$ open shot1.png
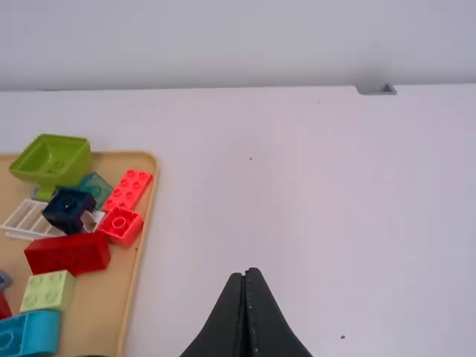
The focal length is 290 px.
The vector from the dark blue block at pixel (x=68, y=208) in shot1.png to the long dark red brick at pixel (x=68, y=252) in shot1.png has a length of 1.6 inches.
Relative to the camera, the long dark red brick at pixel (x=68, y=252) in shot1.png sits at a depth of 10.3 inches.
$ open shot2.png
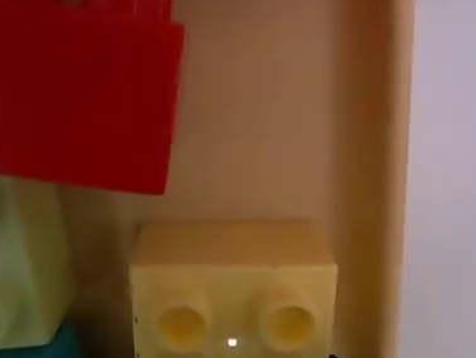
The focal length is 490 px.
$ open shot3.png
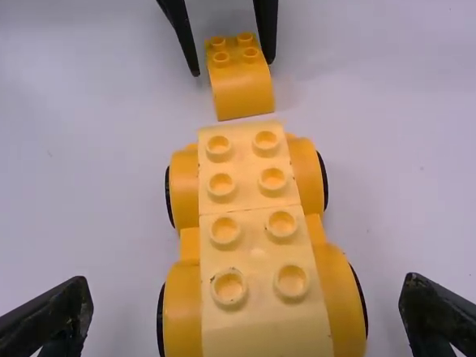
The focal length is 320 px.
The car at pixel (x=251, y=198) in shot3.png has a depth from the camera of 3.9 inches.
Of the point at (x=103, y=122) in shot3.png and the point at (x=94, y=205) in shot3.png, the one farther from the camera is the point at (x=103, y=122) in shot3.png.
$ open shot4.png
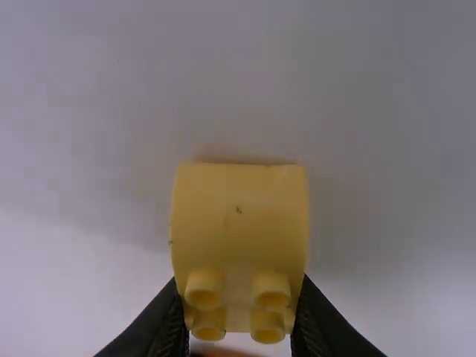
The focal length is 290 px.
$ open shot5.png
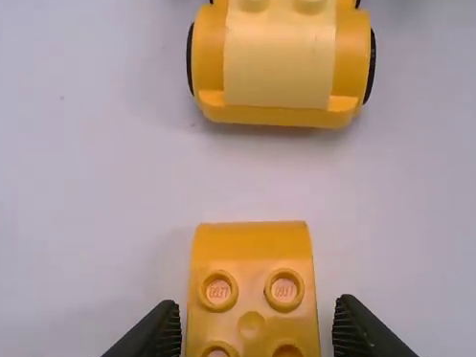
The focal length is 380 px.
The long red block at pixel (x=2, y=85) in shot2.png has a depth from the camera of 2.1 inches.
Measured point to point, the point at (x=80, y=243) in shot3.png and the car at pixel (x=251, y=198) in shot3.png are 3.3 inches apart.
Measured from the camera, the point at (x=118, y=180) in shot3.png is 6.2 inches away.
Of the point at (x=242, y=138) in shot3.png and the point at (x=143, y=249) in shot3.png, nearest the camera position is the point at (x=242, y=138) in shot3.png.
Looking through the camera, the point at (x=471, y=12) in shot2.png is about 3.4 inches away.
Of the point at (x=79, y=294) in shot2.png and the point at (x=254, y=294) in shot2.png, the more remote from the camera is the point at (x=79, y=294) in shot2.png.
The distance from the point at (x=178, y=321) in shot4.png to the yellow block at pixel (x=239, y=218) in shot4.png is 1.3 inches.
